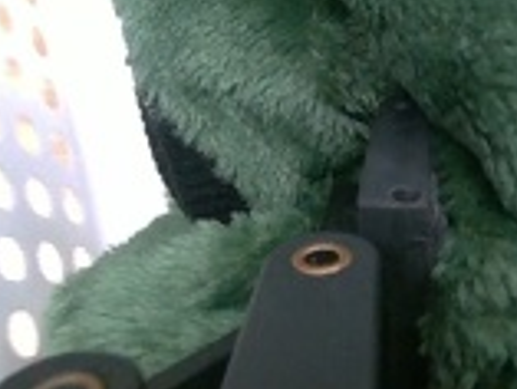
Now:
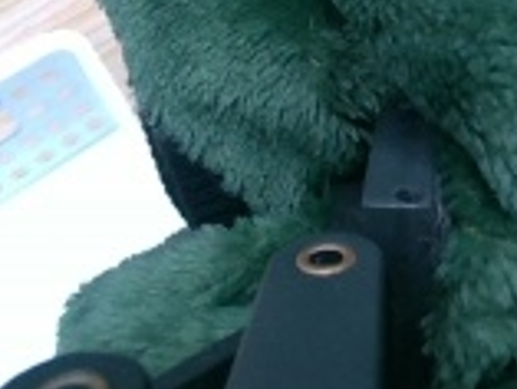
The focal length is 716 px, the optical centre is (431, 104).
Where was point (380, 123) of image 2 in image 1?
moved
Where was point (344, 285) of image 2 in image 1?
on the gripper
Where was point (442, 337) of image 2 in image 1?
moved
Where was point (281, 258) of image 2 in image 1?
on the gripper
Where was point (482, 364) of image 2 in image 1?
moved
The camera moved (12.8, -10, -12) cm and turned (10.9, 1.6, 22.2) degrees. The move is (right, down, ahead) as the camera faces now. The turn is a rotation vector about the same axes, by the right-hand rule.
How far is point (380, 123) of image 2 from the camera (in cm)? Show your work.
In image 1: it moved, so can't triangulate
Depth ~ 9.1 cm
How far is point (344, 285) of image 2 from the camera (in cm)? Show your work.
In image 1: it moves with the camera, so can't triangulate
Depth ~ 6.7 cm
